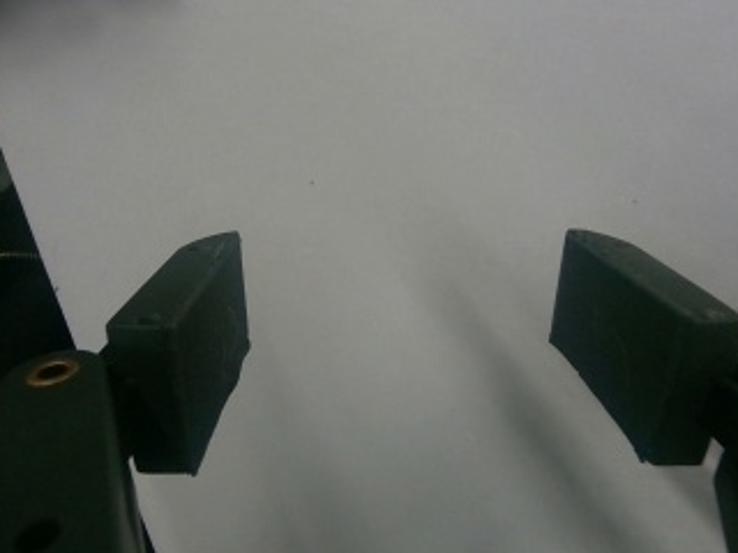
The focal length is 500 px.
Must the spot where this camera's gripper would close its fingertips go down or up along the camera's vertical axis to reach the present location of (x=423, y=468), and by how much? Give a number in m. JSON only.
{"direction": "down", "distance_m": 0.049}

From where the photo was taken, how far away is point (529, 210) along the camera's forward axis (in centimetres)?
16.4

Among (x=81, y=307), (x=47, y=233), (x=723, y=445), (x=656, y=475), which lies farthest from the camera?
(x=47, y=233)

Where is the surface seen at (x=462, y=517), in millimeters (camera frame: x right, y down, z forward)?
(26, 66, 137)

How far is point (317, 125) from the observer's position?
20.2 cm

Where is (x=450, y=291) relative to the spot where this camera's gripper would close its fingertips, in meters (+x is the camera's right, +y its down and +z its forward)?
(0.018, -0.002, 0.050)

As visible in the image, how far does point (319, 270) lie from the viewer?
17.8cm

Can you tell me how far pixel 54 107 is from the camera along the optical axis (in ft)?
0.837

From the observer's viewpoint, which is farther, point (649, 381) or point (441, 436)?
point (441, 436)

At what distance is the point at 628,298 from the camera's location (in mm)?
83

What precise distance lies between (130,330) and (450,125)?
146 millimetres

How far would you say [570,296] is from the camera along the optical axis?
0.102 meters

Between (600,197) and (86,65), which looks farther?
(86,65)

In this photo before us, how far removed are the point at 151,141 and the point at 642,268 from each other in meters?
0.211

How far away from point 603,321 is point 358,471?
0.090 m

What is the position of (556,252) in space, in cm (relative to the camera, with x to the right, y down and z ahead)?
(5.9, -0.8, 15.7)

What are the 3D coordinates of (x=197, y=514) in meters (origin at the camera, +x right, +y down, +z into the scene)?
(-0.055, 0.076, 0.158)

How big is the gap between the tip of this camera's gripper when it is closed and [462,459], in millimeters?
58

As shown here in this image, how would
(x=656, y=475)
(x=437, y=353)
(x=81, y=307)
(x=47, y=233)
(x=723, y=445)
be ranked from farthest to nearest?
(x=47, y=233) → (x=81, y=307) → (x=437, y=353) → (x=656, y=475) → (x=723, y=445)

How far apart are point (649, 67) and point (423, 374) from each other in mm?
130

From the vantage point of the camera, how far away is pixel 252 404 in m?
0.167

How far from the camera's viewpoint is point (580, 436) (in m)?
0.137

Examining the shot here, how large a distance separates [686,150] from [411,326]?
0.336 feet

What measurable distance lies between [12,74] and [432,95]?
0.242 meters

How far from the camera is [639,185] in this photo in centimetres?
15.7

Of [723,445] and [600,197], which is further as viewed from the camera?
[600,197]

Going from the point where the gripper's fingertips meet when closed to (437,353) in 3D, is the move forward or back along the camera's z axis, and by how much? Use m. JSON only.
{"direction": "forward", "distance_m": 0.043}
